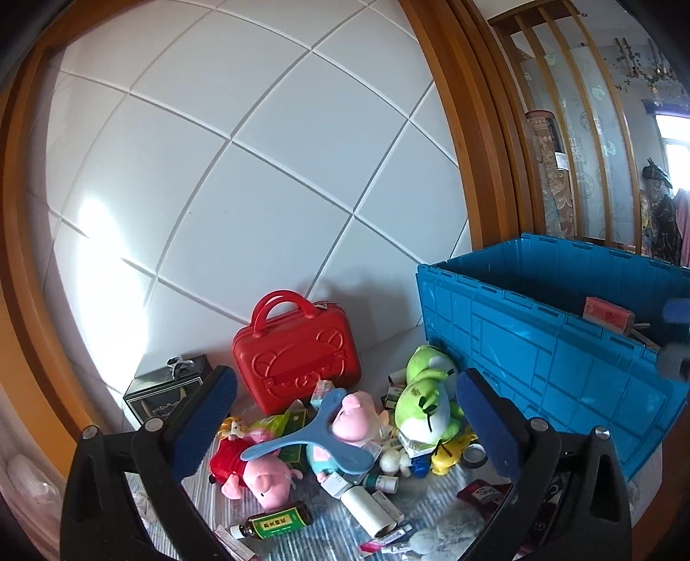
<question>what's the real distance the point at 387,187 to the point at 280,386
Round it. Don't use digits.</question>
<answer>Twenty-six inches</answer>
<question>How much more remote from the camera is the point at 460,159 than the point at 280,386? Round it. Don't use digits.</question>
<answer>Eight inches</answer>
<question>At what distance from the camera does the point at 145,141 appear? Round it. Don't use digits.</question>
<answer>Nineteen inches</answer>
